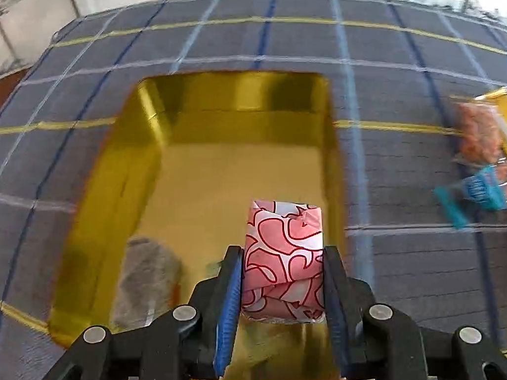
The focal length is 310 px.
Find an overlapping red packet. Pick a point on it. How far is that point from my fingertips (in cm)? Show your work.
Where the fingertips would meet: pixel (282, 256), depth ≈ 13.1 cm
Overlapping red packet: pixel (283, 255), depth ≈ 11.0 cm
Forward = object depth − fingertip depth = 11.0 − 13.1 = -2.1 cm
Right of the fingertips ≈ 0.0 cm
Down from the fingertips ≈ -0.6 cm
Straight-line distance = √(forward² + right² + down²) = √((-2.1)² + 0.0² + (-0.6)²) = 2.2 cm
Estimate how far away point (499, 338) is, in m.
0.159
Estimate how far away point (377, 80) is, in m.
0.319
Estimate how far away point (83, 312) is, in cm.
16.4
